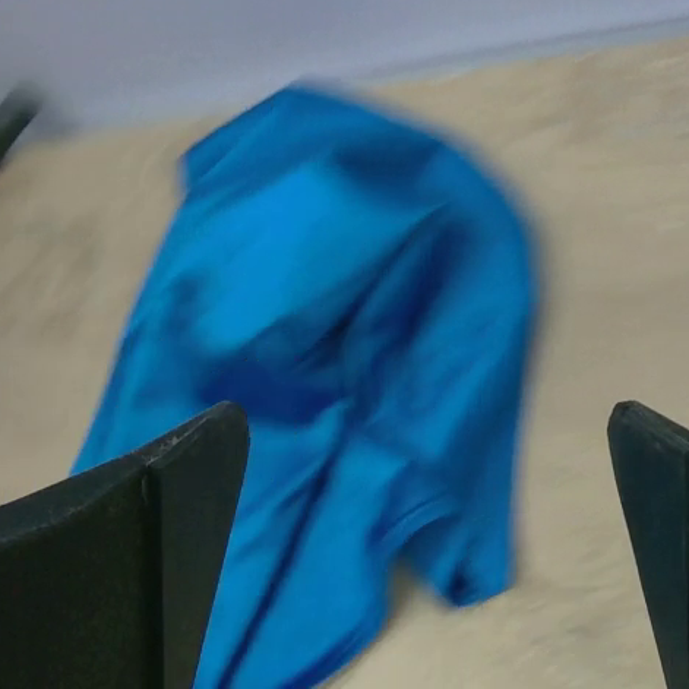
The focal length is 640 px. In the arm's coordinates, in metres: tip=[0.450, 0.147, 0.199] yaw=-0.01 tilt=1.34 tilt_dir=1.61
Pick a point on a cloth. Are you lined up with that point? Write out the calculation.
Cloth: at (334, 309)
Spot straight below the gripper: (507, 535)
Offset right in the image ≈ -0.070 m
Offset up in the image ≈ 0.096 m
Image right, in the arm's axes = (cos(yaw), sin(yaw)) = (cos(-0.01), sin(-0.01)) = (1.000, -0.010)
Image up, in the arm's axes = (-sin(yaw), cos(yaw)) = (0.010, 1.000)
Move = offset right · image right + offset up · image up = -0.070 · (1.000, -0.010) + 0.096 · (0.010, 1.000) = (-0.069, 0.097) m
Goal = tip + move = (0.450, 0.147) + (-0.069, 0.097) = (0.381, 0.244) m
Distance to move = √((-0.069)² + 0.097²) = 0.119 m
Lined up (within 0.02 m)? 0.119 ≥ 0.02, so no
